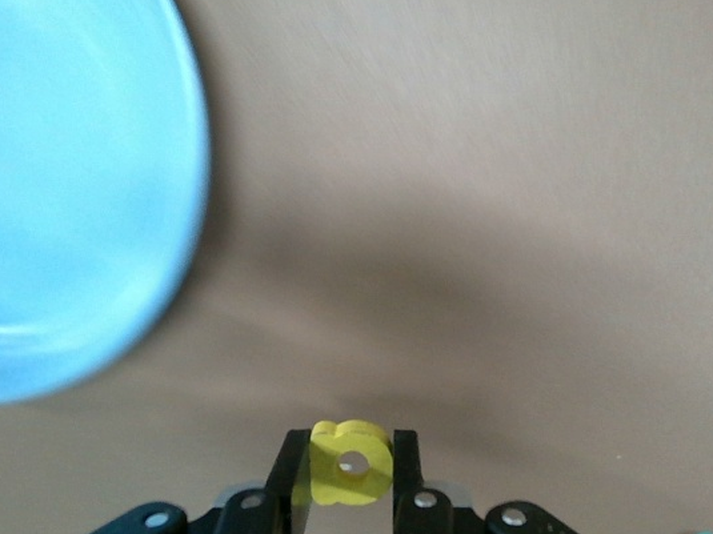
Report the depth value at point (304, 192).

Estimated at 19cm.

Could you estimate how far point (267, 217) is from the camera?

Close to 19cm.

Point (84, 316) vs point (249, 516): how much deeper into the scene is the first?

8cm behind.

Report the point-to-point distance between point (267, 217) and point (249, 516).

It's about 11cm.

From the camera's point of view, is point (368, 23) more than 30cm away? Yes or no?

No

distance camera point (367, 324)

Somewhere near 20cm.

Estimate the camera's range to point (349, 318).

I'd estimate 20cm.

